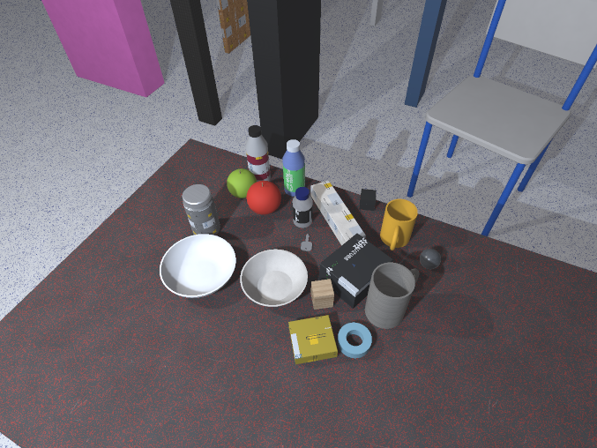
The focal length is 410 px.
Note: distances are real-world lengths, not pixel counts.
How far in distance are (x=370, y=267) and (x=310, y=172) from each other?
4.462 ft

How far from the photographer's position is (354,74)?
2722 mm

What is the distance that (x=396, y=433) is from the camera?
0.674m

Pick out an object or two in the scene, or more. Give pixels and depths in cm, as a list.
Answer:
- bowl (273, 278): 86.5 cm
- bottle (294, 168): 95.2 cm
- box (335, 212): 93.8 cm

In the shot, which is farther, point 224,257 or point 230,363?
point 224,257

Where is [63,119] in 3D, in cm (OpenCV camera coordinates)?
(-141.7, -62.8, 246.0)

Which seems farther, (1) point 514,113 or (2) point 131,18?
(2) point 131,18

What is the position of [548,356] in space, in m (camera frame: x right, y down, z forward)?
(0.453, 0.240, 0.753)

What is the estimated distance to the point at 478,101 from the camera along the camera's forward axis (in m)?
1.706

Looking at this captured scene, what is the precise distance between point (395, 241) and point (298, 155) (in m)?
0.291

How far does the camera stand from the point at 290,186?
39.35 inches

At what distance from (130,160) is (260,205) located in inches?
60.64

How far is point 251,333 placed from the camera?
0.790m

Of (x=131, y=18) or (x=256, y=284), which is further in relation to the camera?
(x=131, y=18)

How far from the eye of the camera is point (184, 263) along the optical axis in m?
0.891

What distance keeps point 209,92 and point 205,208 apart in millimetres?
1551

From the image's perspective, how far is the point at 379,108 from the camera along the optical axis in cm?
246.9

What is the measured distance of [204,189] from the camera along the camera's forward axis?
87.3 centimetres
